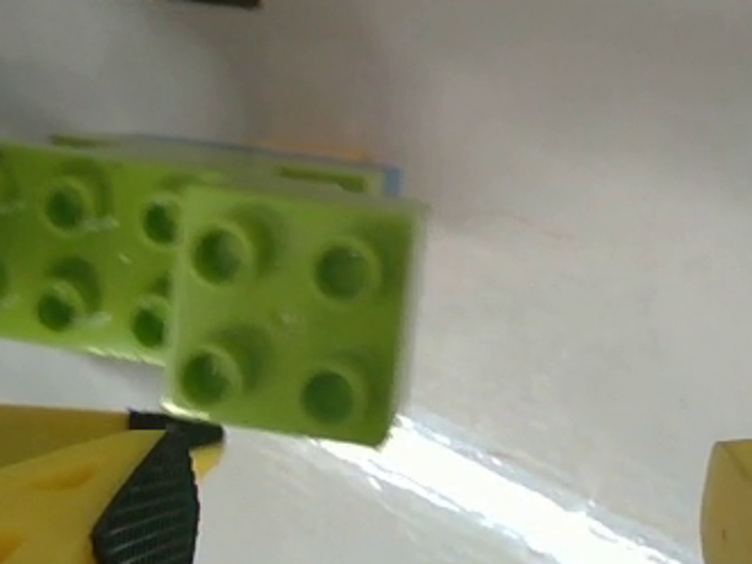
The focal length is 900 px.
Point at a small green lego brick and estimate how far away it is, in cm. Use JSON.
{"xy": [294, 283], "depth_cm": 13.9}
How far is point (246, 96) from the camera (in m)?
0.25
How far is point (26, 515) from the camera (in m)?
0.07
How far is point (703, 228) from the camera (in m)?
0.23
